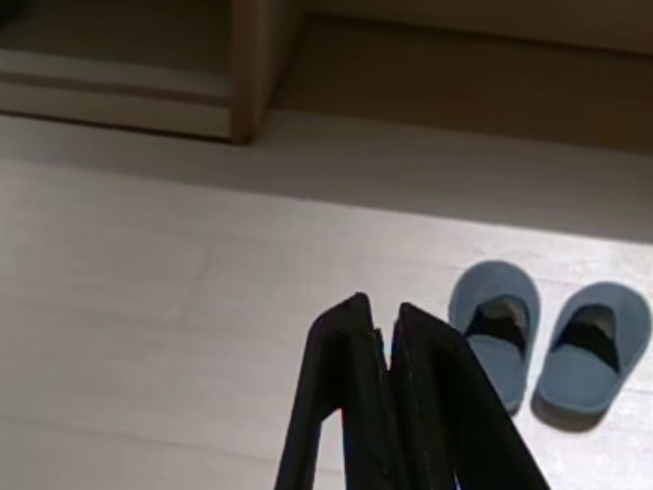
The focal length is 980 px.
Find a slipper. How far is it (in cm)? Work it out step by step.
Position in the image: (603, 328)
Edge pixels: (553, 336), (628, 373)
Apparent span = √((628 - 553)² + (373 - 336)²) = 84 px
Physical span ≈ 9.6 cm
Depth = focal length · physical span / apparent span = 980 · 9.6 / 84 = 112.0 cm
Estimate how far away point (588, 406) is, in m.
1.092
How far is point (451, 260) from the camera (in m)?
1.316
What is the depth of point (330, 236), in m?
1.342
